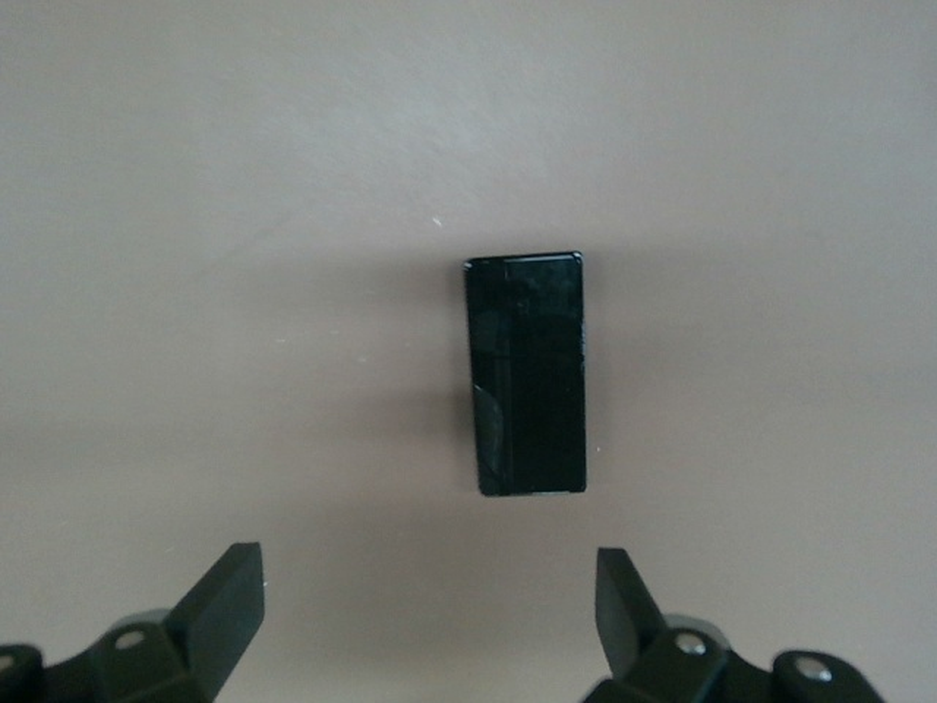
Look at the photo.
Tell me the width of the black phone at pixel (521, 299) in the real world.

around 6.9 cm

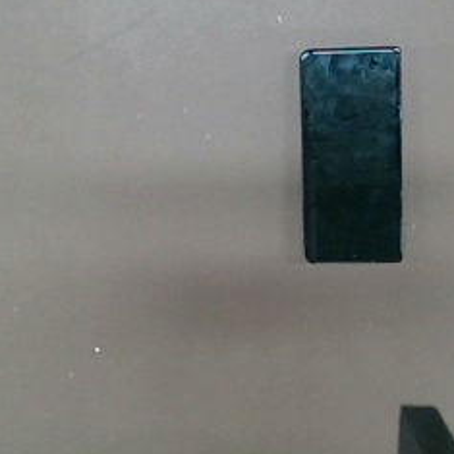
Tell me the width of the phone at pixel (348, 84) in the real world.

around 7.1 cm

